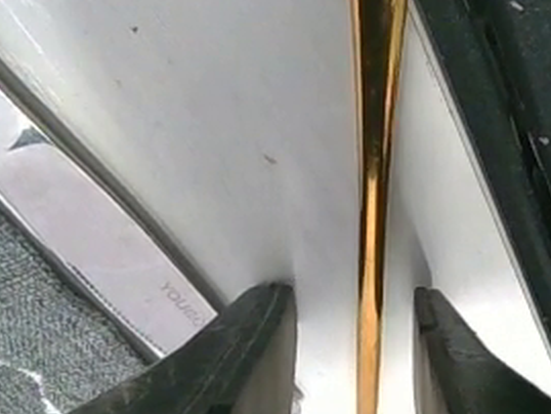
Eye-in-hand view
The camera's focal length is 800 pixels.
### Say the depth of pixel column 318, row 105.
12.3cm

### From where this photo was taken, how far away is pixel column 99, row 185?
13.3cm

### Q: distance between pixel column 99, row 185 and pixel column 468, row 376?
6.8cm

### What depth does the camera see pixel column 29, row 292 at?
14.8cm

### Need to know the nearer one: pixel column 468, row 376 or pixel column 306, row 111.
pixel column 468, row 376

### How much farther from the camera is pixel column 425, row 142 than pixel column 238, row 355?
2.2cm

### Distance between pixel column 318, row 105 and pixel column 238, row 355 please
4.0cm

